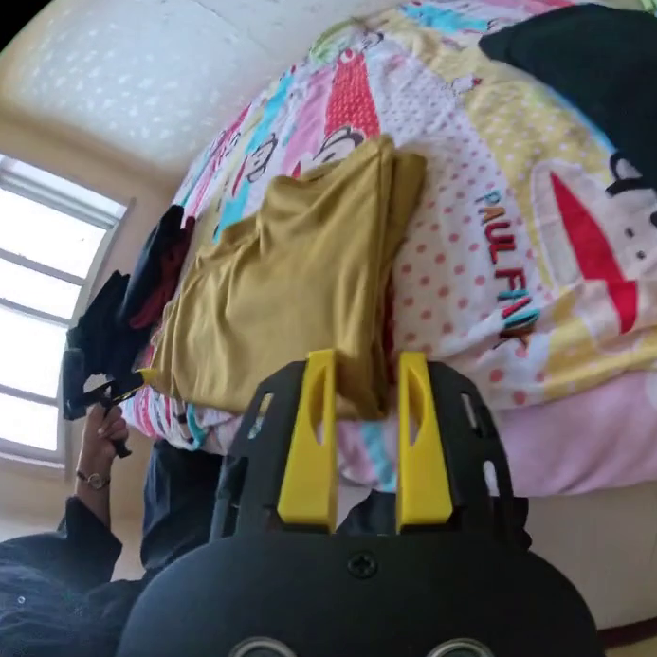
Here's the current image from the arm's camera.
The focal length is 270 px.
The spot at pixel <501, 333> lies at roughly 0.139 metres from the camera.
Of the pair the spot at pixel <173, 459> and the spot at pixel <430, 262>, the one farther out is the spot at pixel <173, 459>.
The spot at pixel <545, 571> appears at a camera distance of 0.029 metres.
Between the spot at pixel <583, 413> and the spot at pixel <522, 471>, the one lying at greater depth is the spot at pixel <522, 471>.
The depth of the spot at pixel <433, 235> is 0.210 metres.
